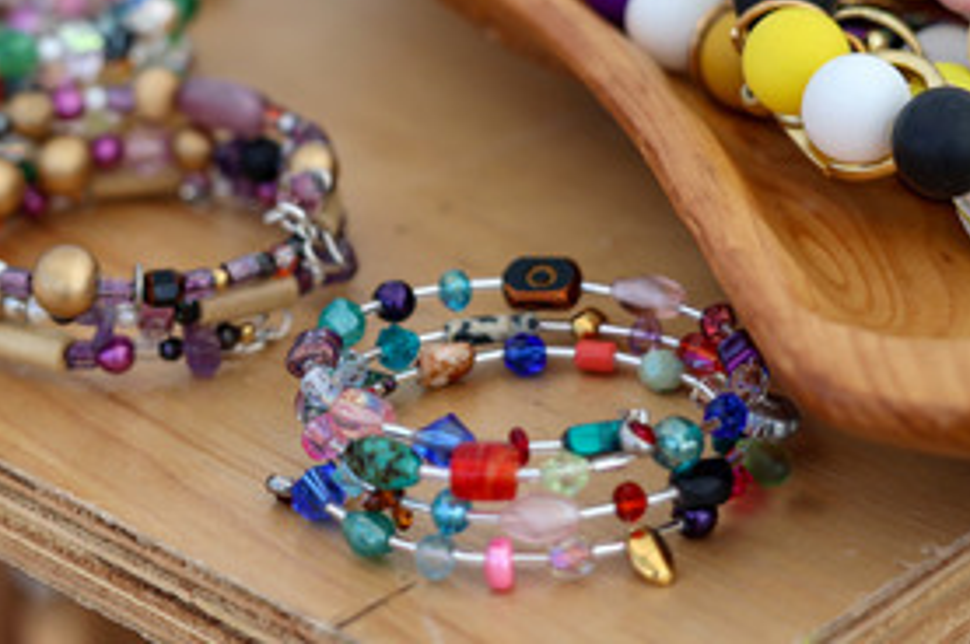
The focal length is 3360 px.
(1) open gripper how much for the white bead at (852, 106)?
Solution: 0.6 inches.
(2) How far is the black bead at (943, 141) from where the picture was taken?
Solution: 17.5 inches.
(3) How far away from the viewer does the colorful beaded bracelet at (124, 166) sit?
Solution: 20.9 inches.
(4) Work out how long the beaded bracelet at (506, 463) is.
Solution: 2.5 inches.
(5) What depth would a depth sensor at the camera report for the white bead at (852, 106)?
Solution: 17.8 inches.
